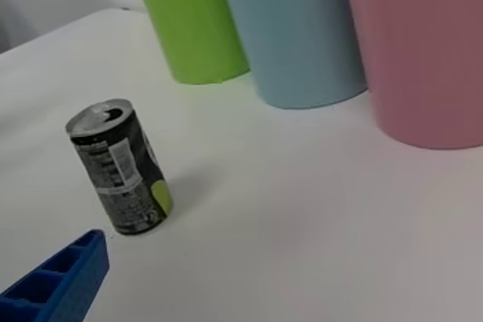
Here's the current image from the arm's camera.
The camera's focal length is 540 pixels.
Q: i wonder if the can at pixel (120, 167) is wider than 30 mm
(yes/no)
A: yes
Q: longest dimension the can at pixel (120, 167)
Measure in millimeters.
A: around 113 mm
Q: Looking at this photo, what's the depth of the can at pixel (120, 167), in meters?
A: around 0.412 m
